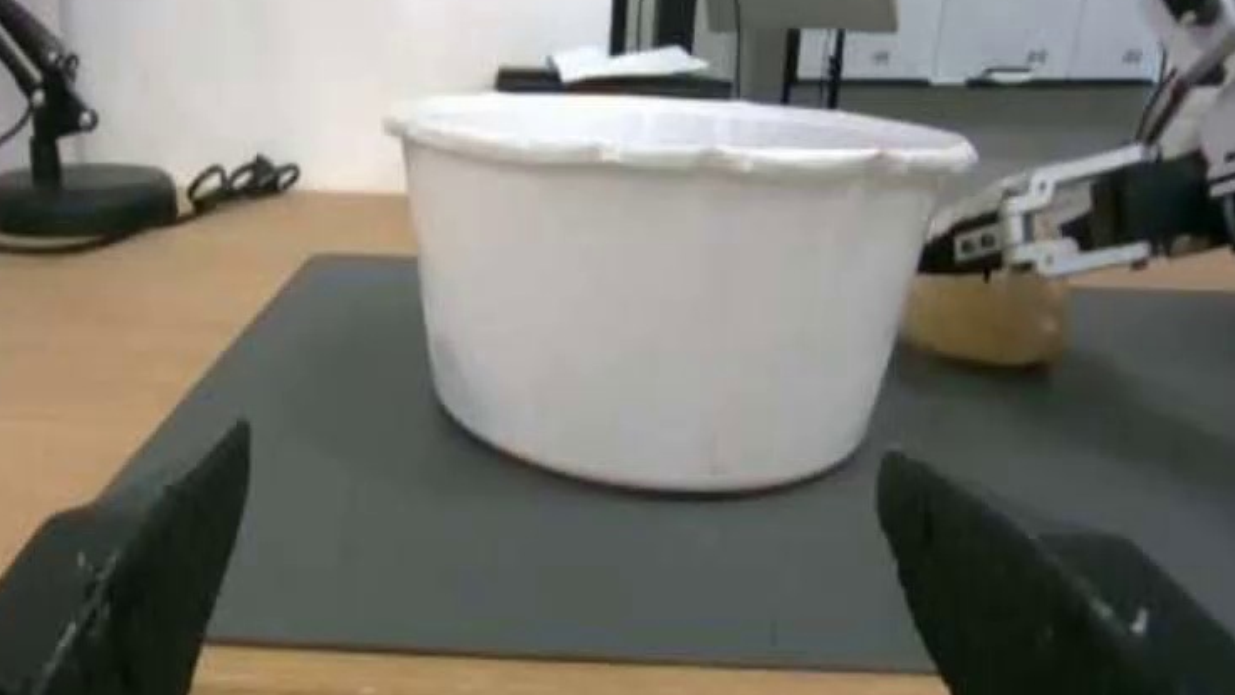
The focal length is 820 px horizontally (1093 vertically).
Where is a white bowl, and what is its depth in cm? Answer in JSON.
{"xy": [663, 281], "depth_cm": 26.3}
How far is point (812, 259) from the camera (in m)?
0.268
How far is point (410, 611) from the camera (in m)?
0.252
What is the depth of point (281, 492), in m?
0.306
